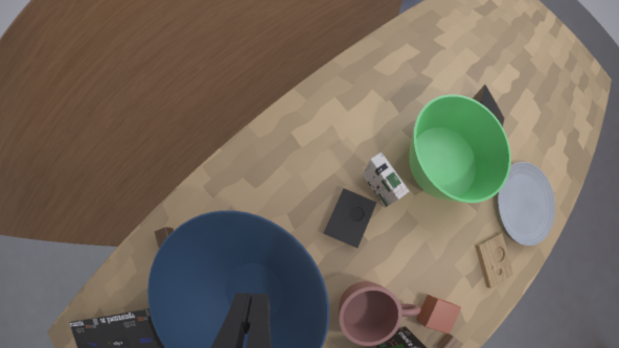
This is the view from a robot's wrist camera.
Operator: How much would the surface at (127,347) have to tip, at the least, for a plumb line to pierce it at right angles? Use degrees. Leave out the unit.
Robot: 0
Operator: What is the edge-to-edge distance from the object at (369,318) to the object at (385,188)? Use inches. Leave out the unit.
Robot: 4
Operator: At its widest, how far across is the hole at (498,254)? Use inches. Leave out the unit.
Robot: 1
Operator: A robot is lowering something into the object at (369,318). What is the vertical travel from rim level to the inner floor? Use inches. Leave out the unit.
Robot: 2
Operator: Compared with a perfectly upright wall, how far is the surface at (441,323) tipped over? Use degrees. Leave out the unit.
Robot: 90
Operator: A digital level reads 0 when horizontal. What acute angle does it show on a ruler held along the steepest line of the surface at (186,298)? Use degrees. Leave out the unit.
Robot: 57
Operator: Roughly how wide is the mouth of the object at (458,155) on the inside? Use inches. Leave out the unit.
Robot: 6
